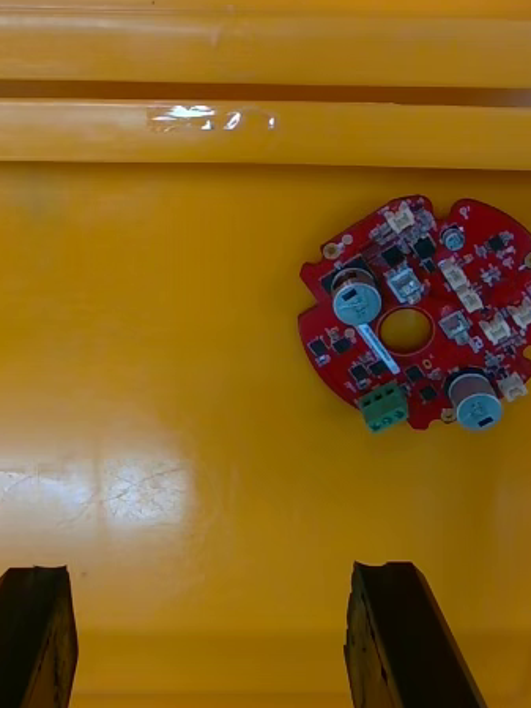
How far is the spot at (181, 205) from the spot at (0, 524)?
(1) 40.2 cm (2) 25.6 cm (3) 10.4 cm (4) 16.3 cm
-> 4
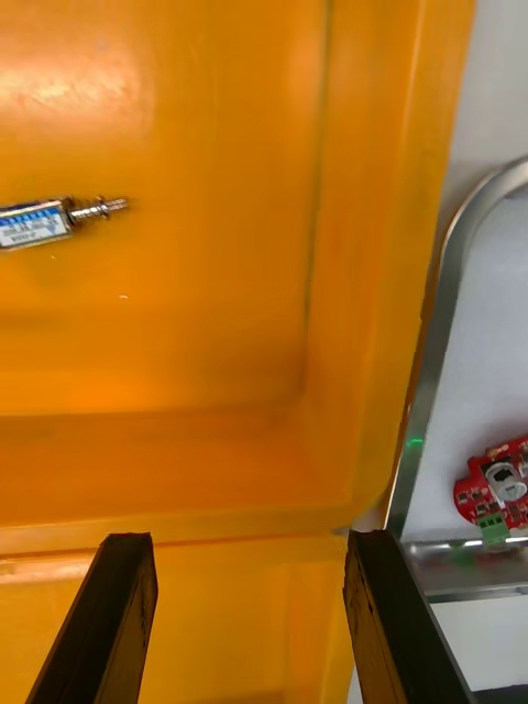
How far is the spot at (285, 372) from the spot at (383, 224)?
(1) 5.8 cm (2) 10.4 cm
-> 2
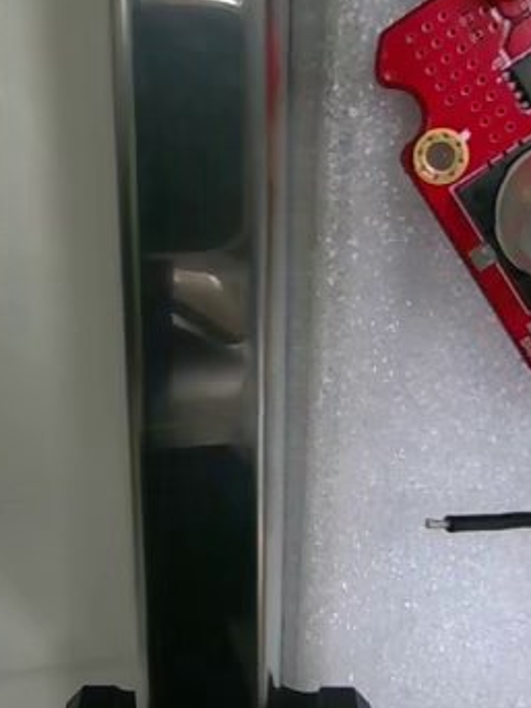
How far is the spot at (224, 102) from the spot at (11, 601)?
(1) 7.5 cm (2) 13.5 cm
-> 1
